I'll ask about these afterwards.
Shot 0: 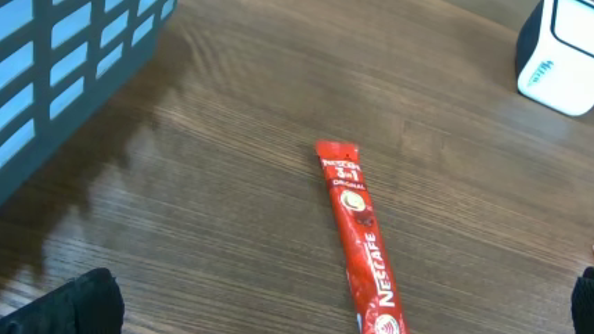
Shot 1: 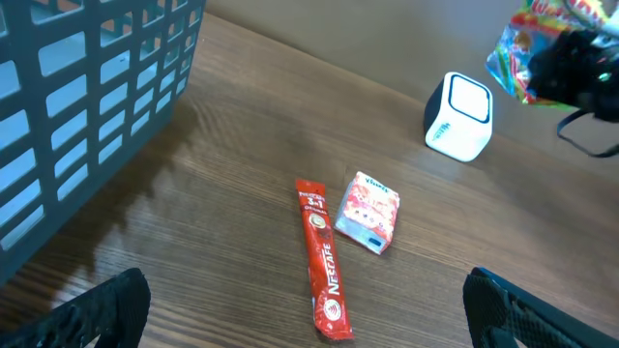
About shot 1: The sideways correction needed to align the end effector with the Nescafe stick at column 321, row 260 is 9 mm to the right.
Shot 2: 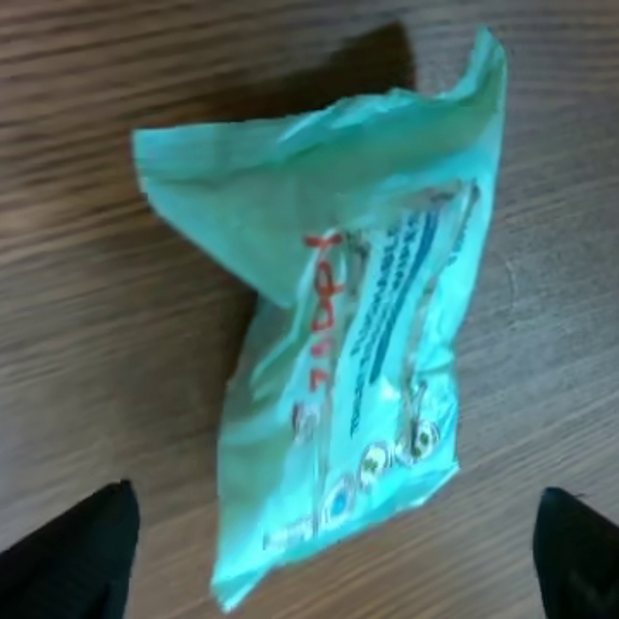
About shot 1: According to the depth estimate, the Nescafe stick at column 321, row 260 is 263 mm from the camera.
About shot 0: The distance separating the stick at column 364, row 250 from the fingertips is 175 mm.
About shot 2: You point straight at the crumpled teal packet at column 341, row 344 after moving 1 mm to the right and 22 mm up.
